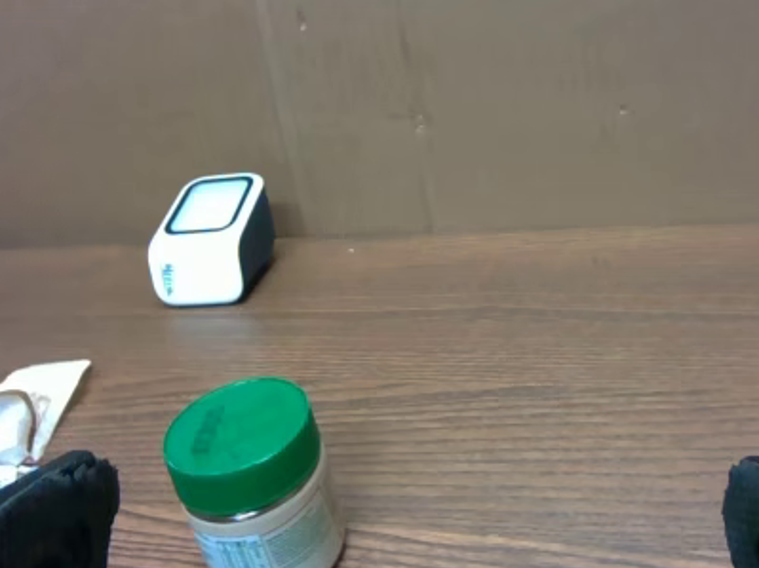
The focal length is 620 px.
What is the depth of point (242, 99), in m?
0.647
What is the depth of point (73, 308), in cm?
60.6
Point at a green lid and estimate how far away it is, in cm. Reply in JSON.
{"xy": [240, 441], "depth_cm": 26.4}
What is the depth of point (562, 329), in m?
0.463
